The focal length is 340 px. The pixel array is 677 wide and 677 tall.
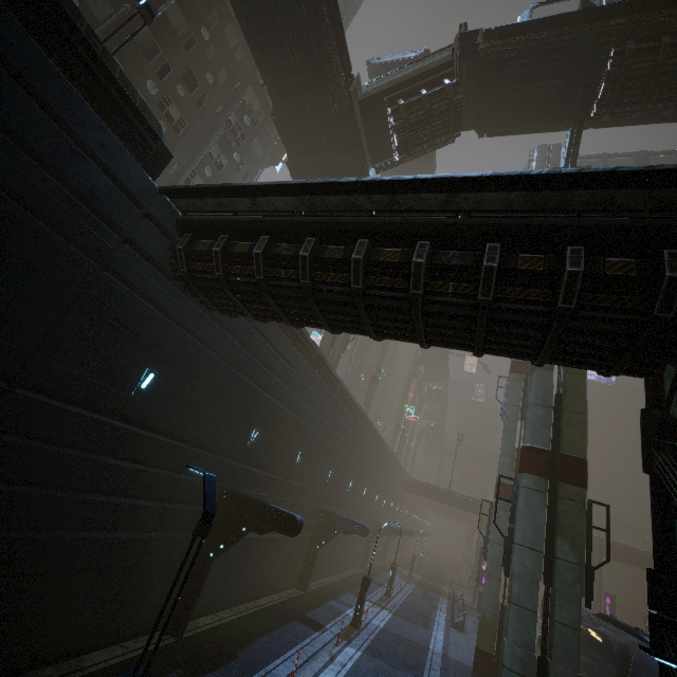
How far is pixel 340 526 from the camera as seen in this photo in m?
22.9

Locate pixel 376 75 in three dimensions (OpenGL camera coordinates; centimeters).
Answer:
(354, 2477, -3189)

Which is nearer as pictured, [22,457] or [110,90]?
[22,457]

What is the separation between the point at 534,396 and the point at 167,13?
27799 mm

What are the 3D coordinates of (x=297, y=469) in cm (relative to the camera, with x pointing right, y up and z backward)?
(-243, -781, -2023)

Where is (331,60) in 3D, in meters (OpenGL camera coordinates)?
(-0.37, 15.12, -18.44)

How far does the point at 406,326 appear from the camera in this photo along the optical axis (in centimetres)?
817

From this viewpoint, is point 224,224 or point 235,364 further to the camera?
point 235,364

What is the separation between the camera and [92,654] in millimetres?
9633

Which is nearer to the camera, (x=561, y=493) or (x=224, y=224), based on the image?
(x=224, y=224)

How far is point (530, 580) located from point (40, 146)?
1835cm

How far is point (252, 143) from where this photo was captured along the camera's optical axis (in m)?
28.6

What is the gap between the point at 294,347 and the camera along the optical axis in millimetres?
18219

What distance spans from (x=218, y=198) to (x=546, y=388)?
48.0ft

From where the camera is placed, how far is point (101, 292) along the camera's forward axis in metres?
8.41

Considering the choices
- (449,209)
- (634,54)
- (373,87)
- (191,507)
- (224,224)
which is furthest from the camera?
(373,87)

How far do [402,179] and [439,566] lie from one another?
81.5 meters

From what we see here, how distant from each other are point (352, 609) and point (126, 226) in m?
25.0

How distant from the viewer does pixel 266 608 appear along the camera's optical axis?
17.1m

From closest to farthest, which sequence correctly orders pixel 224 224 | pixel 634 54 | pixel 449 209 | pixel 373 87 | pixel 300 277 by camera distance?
pixel 449 209 → pixel 300 277 → pixel 224 224 → pixel 634 54 → pixel 373 87

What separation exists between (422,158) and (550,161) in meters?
12.9

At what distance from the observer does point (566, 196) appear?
20.3 feet

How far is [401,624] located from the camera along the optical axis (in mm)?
22391
